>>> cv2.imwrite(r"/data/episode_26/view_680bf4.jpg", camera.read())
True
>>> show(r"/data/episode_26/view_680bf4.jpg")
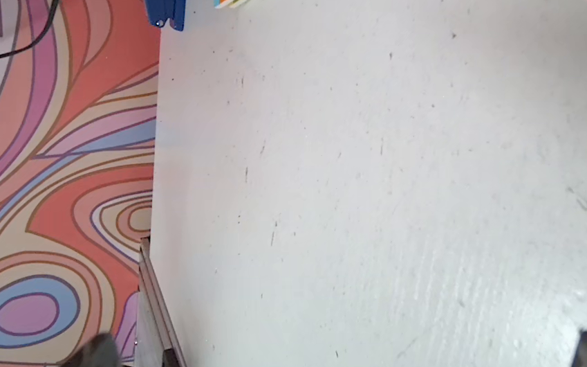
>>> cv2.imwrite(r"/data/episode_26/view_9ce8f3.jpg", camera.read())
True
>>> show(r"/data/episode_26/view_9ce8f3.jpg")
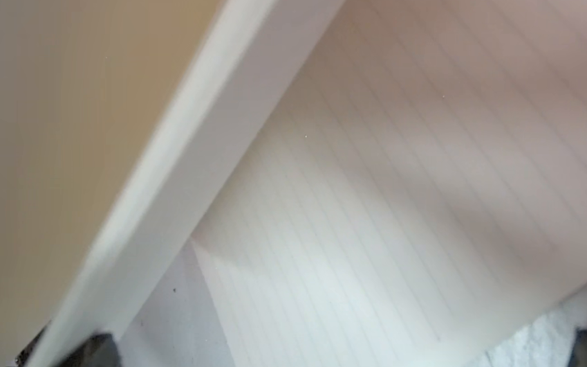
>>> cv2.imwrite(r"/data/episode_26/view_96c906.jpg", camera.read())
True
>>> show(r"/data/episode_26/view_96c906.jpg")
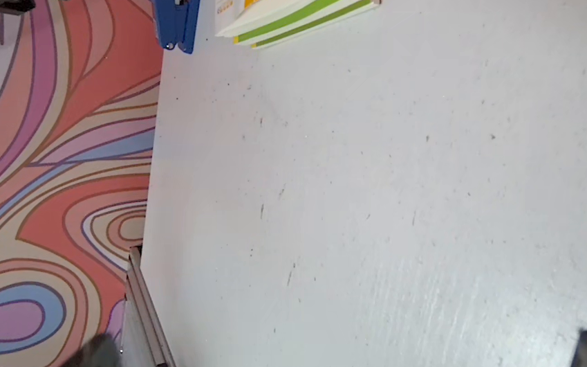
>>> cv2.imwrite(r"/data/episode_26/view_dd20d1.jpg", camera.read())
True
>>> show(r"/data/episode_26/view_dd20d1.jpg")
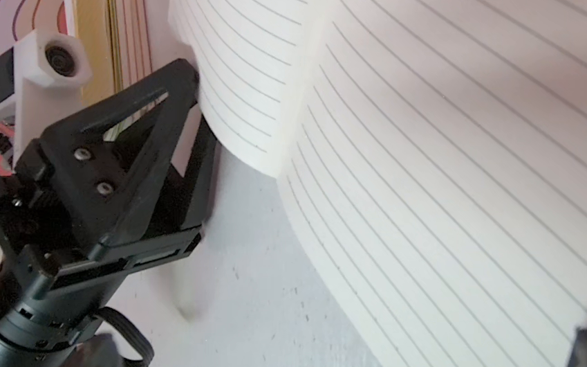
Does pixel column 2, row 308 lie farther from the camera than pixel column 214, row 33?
yes

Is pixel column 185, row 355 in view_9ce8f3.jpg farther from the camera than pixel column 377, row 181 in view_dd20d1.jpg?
yes

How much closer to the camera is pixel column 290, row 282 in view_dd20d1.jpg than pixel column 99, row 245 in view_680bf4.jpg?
51.5cm

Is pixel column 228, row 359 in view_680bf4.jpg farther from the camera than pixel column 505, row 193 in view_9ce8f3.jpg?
yes

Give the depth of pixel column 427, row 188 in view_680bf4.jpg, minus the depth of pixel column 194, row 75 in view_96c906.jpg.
-32.3cm

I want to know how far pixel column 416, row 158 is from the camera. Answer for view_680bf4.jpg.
18.1cm

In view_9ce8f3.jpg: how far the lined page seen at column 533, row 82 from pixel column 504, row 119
1.1cm

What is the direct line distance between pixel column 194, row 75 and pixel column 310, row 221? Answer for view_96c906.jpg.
25.9cm

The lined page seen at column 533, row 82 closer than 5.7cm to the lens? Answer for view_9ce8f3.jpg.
no

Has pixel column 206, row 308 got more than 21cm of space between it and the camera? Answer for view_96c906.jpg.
yes

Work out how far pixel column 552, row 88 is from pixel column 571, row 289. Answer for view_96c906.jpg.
6.6cm

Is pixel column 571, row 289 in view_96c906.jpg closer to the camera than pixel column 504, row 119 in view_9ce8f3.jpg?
no

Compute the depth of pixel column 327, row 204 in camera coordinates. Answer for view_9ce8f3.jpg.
15.8cm

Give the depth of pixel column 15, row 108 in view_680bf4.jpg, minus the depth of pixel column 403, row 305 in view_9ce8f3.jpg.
48.5cm

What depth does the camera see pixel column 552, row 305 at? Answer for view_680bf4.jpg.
13.4cm

